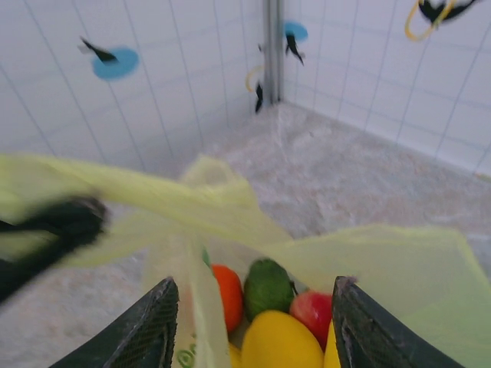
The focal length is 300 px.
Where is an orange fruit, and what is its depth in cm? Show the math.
Pixel: (229, 281)
Edges: (224, 265), (238, 325)
Apparent size = sqrt((238 - 224)^2 + (325 - 265)^2) = 62 px
Real size ≈ 6.7 cm
Distance = focal length * real size / apparent size = 300 * 6.7 / 62 = 32.4 cm
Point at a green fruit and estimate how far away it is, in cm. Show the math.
Pixel: (268, 291)
Edges: (244, 293), (290, 281)
Apparent size = sqrt((290 - 244)^2 + (293 - 281)^2) = 48 px
Real size ≈ 5.2 cm
Distance = focal length * real size / apparent size = 300 * 5.2 / 48 = 32.5 cm
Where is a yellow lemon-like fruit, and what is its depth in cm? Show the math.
Pixel: (278, 341)
Edges: (244, 339), (315, 339)
Apparent size = 315 - 244 = 71 px
Real size ≈ 6.3 cm
Distance = focal length * real size / apparent size = 300 * 6.3 / 71 = 26.6 cm
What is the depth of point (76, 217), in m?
0.104
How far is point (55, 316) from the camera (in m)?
0.378
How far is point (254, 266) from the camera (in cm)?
34.0
